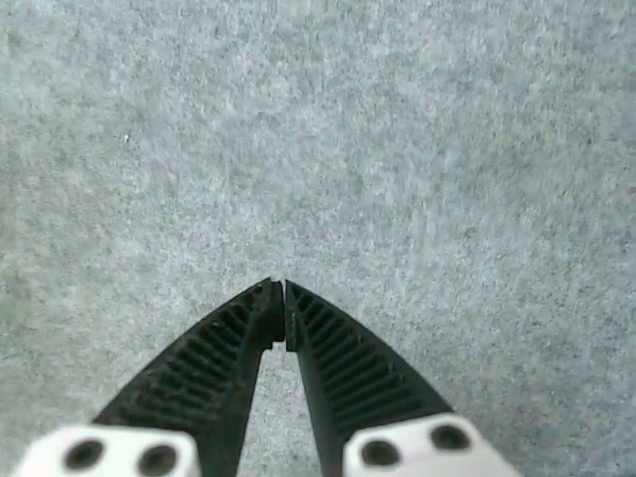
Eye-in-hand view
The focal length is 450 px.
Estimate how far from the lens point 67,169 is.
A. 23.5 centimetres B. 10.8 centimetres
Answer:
A
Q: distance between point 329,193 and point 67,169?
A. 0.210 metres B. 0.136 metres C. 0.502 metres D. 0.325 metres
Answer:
B
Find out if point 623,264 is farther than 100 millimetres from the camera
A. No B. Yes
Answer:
B
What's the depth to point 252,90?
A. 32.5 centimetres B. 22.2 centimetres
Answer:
B
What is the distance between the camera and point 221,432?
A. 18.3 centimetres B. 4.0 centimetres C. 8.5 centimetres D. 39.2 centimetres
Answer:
C
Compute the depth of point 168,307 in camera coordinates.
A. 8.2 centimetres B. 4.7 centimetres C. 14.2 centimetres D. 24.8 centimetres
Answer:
D
